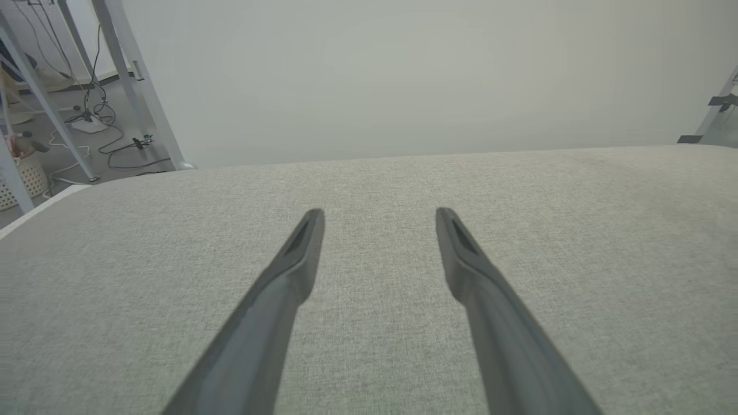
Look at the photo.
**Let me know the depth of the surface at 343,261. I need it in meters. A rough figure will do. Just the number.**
0.22

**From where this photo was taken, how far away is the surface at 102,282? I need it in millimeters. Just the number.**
208

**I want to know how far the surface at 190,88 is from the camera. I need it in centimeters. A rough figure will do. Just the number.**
53

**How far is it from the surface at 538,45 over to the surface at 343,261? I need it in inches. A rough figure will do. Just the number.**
21

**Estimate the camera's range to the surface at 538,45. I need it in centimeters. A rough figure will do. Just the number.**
49

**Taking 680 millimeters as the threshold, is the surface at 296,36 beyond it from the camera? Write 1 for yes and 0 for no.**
0

